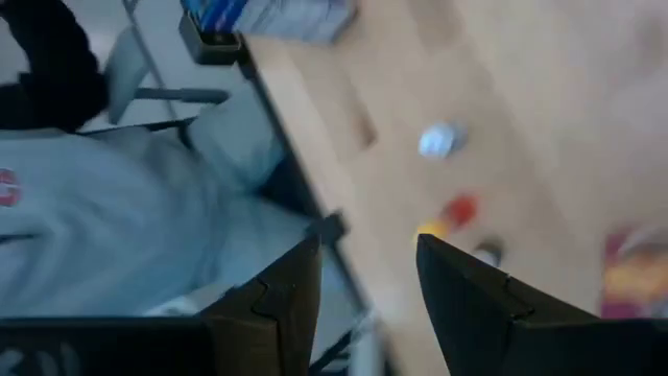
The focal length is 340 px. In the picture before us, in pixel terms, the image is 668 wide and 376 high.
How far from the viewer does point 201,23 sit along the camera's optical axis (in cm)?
19.1

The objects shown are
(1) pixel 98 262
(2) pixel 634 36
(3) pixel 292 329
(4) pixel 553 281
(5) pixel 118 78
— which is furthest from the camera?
(5) pixel 118 78

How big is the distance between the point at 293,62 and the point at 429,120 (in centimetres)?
14.5

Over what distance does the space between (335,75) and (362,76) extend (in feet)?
0.092

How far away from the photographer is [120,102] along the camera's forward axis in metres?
0.734

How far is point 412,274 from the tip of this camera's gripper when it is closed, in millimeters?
197

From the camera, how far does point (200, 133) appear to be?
777 millimetres

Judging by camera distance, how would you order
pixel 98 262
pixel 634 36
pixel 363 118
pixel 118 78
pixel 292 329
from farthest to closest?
pixel 118 78 > pixel 98 262 > pixel 363 118 > pixel 634 36 > pixel 292 329

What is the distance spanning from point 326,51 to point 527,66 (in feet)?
0.520

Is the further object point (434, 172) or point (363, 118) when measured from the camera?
point (363, 118)

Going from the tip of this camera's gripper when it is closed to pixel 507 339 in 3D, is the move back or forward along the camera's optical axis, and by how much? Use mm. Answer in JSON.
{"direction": "back", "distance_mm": 50}

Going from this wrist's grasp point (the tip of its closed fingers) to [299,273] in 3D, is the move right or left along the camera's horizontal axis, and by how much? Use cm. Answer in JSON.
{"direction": "left", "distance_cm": 1.9}

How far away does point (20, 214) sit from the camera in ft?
1.577

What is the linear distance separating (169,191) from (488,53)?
0.661 metres

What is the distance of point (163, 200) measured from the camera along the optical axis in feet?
2.227

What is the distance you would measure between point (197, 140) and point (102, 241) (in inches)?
11.96

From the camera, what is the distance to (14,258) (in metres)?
0.449

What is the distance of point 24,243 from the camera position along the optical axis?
0.465 metres

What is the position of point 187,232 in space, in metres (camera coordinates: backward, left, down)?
(-0.705, 0.312, 0.087)

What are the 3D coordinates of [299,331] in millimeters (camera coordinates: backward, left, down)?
(-73, 8, 30)

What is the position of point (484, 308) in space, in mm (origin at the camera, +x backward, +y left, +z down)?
(-66, -29, 23)

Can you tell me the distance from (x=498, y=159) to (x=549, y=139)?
0.032m

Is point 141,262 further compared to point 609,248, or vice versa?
point 141,262

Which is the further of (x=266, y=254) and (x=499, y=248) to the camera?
(x=266, y=254)

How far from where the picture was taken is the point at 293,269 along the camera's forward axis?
7.8 centimetres

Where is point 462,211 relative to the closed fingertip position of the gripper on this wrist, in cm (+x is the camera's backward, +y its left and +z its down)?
(-12.3, -7.7, -0.4)

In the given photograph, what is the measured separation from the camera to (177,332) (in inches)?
1.36
